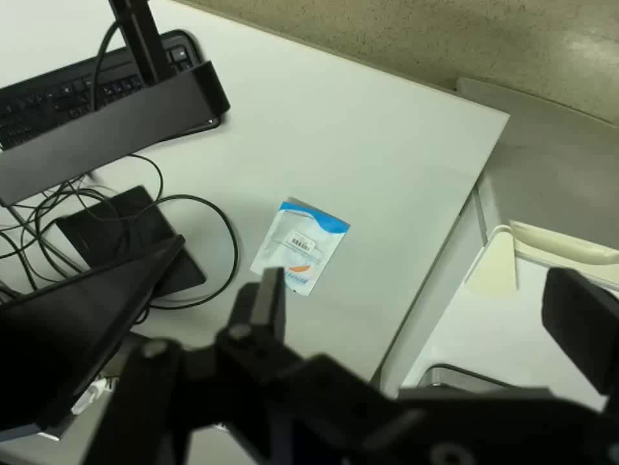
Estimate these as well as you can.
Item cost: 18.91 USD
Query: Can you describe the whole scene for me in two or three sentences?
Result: A white tabletop holds a small packet with a blue edge and an orange mark. On the left are a black keyboard, a dark stand-like object, a flat black item and a tangle of black cables. Blurry black gripper parts fill the bottom of the view, and pale surfaces and a speckled floor can be seen beyond the table.
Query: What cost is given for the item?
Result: The item's cost is 18.91 USD.
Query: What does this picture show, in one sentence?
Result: A white desk seen from above, with a small white and blue packet on it, a black keyboard and tangled black cables to the left, and dark gripper parts in the foreground.
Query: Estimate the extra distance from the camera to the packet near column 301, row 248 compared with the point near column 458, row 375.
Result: The gap is 12.6 centimetres.
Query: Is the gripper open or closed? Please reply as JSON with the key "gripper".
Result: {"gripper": "open"}
